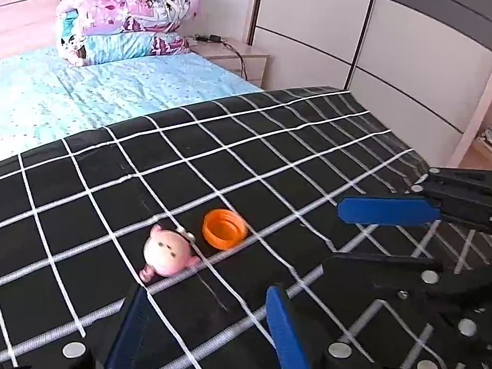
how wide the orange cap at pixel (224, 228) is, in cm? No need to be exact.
~3cm
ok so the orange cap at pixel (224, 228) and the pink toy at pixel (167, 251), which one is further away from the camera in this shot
The orange cap
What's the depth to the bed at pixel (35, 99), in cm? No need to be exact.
~89cm
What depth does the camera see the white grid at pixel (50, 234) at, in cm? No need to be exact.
~21cm
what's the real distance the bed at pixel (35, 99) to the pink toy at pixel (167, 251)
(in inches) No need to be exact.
~40in
